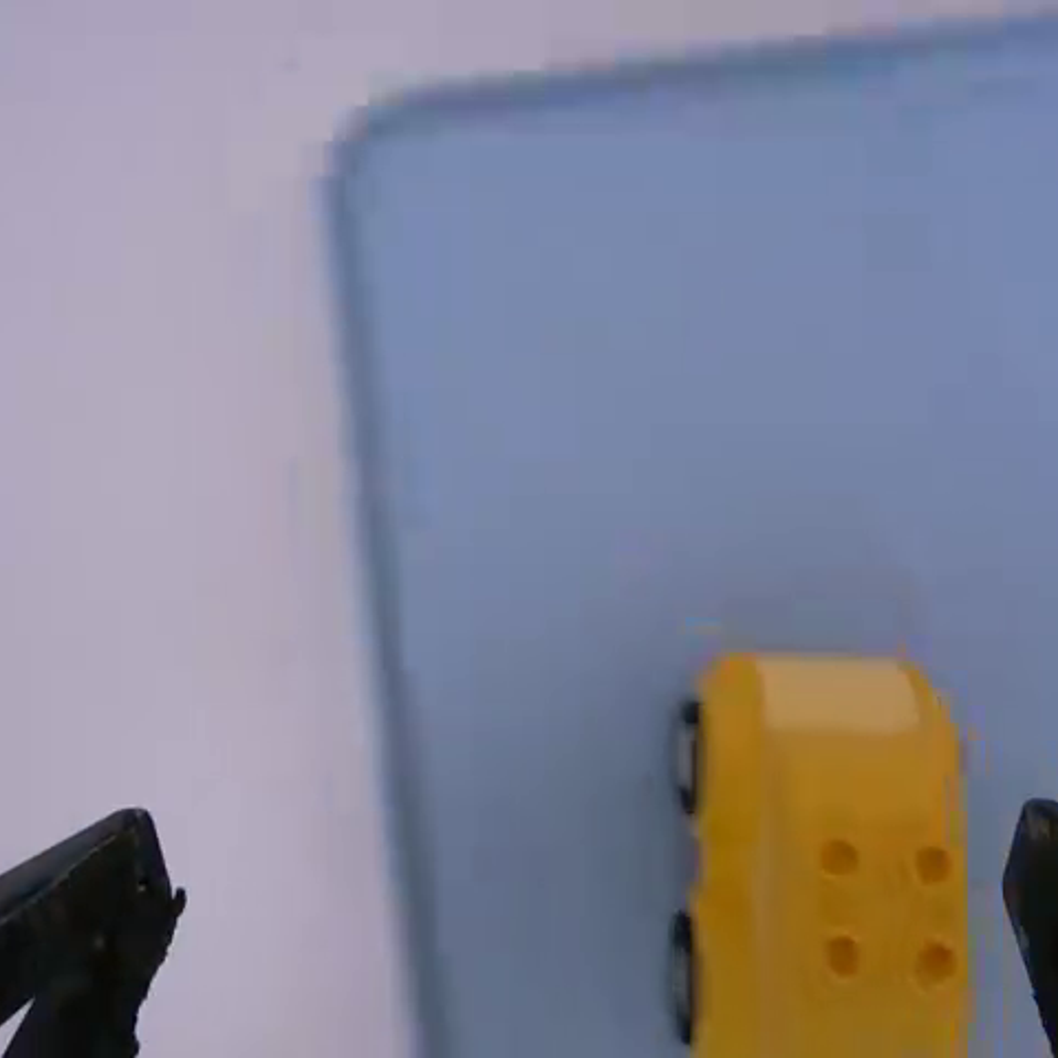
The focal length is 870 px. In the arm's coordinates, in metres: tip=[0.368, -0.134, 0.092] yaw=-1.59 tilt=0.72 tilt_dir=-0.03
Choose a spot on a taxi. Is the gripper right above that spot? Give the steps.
Taxi: at (834, 862)
Where the gripper would land: (585, 810)
Error right in the image ≈ 0.046 m
Error up in the image ≈ -0.007 m
Image right, in the arm's axes = (cos(yaw), sin(yaw)) = (cos(-1.59), sin(-1.59)) = (-0.019, -1.000)
Image up, in the arm's axes = (-sin(yaw), cos(yaw)) = (1.000, -0.019)
Move = error right × image right + error up × image up = 0.046 × (-0.019, -1.000) + (-0.007) × (1.000, -0.019) = (-0.008, -0.046) m
New position = tip + move = (0.368, -0.134) + (-0.008, -0.046) = (0.360, -0.180) m
Length of the move = √((-0.008)² + (-0.046)²) = 0.047 m
Lined up (within 0.02 m)? 0.047 ≥ 0.02, so no
